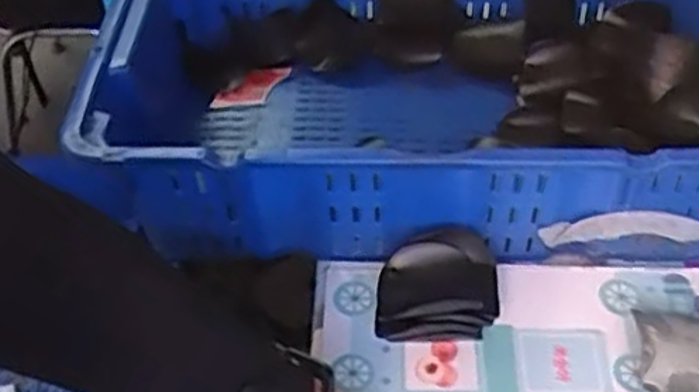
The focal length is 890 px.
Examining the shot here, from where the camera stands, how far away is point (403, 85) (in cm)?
111.4

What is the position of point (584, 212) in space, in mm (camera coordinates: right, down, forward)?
(226, 16, 842)

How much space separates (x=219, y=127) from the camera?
1.092 m

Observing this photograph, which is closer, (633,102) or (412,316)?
(412,316)

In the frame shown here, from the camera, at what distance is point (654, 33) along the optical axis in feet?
3.259

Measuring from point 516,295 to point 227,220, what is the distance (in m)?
0.295

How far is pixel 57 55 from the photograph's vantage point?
2.472 metres

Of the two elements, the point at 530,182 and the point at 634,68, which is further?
the point at 634,68

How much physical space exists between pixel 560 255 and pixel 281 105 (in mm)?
410

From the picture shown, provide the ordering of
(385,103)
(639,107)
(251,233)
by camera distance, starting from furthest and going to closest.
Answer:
(385,103), (639,107), (251,233)

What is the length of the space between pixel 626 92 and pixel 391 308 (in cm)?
40.4

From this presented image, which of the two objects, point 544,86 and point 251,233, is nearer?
point 251,233

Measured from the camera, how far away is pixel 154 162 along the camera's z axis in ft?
2.668

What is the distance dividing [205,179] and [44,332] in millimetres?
340

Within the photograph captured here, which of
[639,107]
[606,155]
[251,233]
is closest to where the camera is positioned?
[606,155]

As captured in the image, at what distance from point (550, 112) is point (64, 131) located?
1.715 ft

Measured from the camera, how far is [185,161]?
80.3cm

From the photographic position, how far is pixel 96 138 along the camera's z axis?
83.8 centimetres

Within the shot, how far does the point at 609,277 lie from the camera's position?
2.918 ft

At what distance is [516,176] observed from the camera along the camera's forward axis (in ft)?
2.635

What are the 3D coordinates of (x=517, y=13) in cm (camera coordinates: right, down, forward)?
(22.6, -24.5, 117.8)

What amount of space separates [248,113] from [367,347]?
370mm

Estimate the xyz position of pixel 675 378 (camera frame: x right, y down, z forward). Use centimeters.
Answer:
(29.2, 16.4, 77.9)
